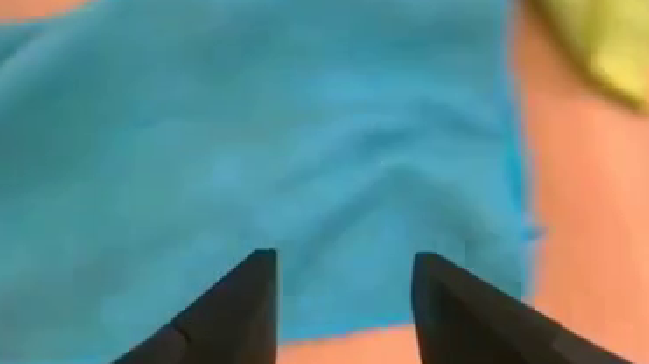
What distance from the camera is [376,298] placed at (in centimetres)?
20.9

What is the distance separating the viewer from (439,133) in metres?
0.227

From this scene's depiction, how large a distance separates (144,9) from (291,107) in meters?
0.065

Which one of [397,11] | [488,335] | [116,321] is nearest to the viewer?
[488,335]

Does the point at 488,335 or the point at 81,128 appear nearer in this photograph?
the point at 488,335

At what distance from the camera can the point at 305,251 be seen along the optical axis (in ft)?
0.687

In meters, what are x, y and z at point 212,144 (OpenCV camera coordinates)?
(-0.043, -0.014, 0.214)

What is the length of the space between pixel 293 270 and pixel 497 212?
0.082 metres

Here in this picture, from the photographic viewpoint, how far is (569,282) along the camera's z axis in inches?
8.66

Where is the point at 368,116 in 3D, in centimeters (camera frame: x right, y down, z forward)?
(1.7, -2.6, 22.4)

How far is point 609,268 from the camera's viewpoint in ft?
0.733

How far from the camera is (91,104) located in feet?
0.673

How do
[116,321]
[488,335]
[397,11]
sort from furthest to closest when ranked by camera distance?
[397,11]
[116,321]
[488,335]

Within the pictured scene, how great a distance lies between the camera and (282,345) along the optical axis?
201mm

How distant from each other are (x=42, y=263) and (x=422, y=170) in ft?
0.472

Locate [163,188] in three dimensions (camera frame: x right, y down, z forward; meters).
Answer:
(-0.060, 0.002, 0.208)

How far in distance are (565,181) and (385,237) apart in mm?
77

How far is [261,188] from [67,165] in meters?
0.071

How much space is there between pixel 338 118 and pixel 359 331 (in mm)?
81

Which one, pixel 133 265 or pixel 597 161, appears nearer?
pixel 133 265

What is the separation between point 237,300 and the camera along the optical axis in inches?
3.26

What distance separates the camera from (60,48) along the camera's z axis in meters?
0.199
